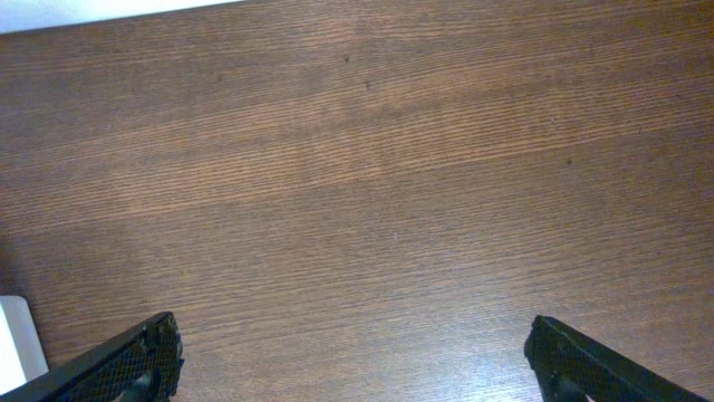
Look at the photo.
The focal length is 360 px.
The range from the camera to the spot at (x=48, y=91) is 269 mm.
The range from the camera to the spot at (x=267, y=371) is 260 mm.
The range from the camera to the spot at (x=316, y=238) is 266 mm.
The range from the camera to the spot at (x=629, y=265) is 268 mm.
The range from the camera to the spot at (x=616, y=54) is 277 mm.
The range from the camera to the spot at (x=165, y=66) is 271 mm.
